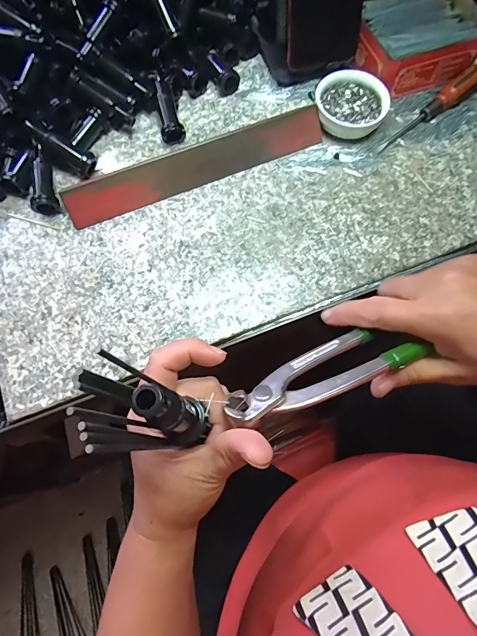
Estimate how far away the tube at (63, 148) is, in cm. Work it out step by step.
Opposite edges: (24, 126), (96, 163)
True size: about 7.6 cm
Apparent size = sqrt((96 - 24)^2 + (163 - 126)^2) = 81 px
Focal length: about 380 px
Depth = focal length * true size / apparent size = 380 * 7.6 / 81 = 35.7 cm
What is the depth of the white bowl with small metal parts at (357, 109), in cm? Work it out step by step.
Opposite edges: (315, 103), (390, 103)
True size: about 7.8 cm
Apparent size = 390 - 315 = 75 px
Depth = focal length * true size / apparent size = 380 * 7.8 / 75 = 39.5 cm
